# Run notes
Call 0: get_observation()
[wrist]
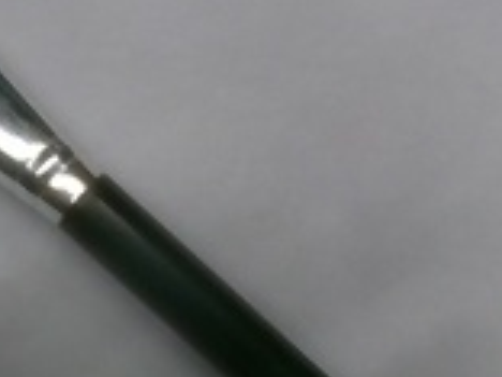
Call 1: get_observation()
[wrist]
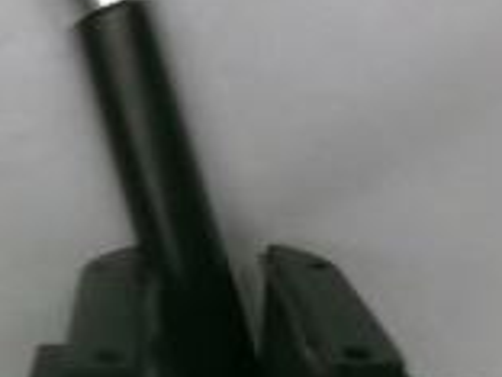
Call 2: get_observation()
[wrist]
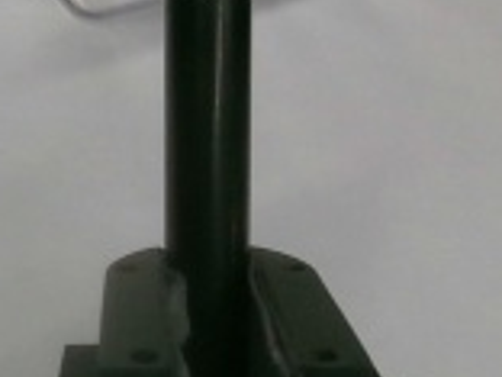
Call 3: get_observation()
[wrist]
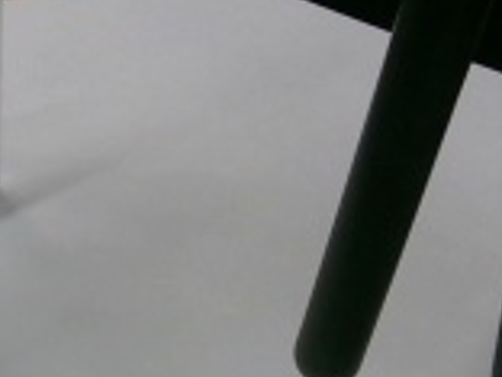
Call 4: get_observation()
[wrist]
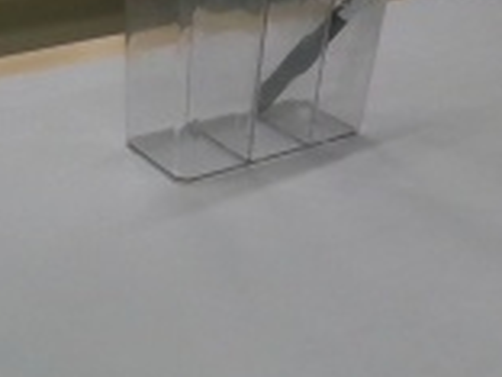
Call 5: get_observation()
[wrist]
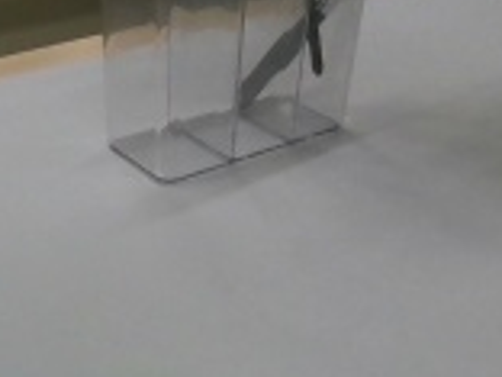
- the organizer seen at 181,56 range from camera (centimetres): 31.4
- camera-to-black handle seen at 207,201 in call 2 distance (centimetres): 8.1
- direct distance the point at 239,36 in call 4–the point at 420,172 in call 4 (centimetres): 12.4
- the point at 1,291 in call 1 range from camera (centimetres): 10.0
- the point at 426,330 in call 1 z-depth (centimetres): 11.1
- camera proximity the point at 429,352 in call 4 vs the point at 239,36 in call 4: point at 429,352 in call 4
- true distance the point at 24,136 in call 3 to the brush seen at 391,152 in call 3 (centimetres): 25.7
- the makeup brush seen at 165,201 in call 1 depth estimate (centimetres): 8.9
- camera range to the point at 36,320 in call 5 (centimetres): 24.9
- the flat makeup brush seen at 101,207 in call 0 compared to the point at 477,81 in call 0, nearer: flat makeup brush seen at 101,207 in call 0
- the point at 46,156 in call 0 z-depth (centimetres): 11.5
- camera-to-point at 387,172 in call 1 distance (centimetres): 10.9
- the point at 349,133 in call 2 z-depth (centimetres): 24.5
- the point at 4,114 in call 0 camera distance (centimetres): 11.5
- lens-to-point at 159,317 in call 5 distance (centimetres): 25.7
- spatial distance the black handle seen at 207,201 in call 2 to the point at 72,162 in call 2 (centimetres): 13.1
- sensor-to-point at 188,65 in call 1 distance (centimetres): 10.3
